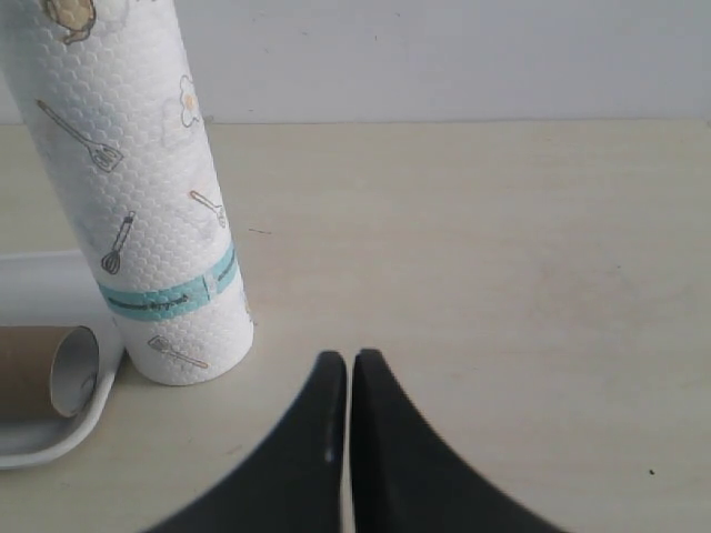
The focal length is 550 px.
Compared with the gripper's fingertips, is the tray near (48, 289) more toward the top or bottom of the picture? top
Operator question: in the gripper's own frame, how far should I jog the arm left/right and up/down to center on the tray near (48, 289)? left by 0.230 m; down by 0.109 m
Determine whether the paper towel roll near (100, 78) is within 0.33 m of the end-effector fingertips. yep
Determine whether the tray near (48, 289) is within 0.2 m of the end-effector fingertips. nope
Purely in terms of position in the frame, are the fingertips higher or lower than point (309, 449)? higher
